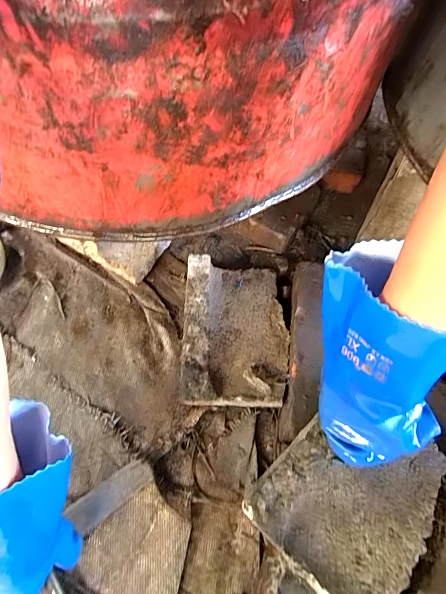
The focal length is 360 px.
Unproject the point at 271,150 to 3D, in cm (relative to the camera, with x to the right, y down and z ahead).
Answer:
(3.8, -11.6, 28.5)

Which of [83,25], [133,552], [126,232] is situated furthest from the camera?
[133,552]

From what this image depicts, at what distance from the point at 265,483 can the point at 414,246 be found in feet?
0.856

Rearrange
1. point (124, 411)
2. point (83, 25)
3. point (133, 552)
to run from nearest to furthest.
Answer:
point (83, 25) → point (133, 552) → point (124, 411)

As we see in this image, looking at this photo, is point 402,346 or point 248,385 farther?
point 248,385

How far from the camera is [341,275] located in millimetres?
253

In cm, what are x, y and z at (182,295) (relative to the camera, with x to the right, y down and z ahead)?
(-5.8, -0.2, 51.9)

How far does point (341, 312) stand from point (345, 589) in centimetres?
24.4

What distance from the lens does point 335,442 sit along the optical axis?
33.7 cm

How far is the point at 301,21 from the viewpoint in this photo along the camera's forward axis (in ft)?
0.667

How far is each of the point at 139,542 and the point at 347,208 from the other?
1.789 ft

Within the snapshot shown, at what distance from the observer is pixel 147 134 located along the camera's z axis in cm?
23.4

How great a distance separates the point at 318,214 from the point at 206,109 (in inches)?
15.18

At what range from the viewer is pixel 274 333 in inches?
18.37

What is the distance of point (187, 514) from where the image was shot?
398mm

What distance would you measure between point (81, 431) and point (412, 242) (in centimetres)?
41.6

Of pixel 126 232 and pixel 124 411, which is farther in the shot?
pixel 124 411

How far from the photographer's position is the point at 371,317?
0.253 m

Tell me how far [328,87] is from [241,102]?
76 mm

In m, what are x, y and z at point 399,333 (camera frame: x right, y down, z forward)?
(0.119, 0.025, 0.243)

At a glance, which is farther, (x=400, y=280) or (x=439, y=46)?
(x=439, y=46)

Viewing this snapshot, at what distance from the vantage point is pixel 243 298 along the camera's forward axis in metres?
0.490

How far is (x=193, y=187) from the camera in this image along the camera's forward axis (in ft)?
0.939
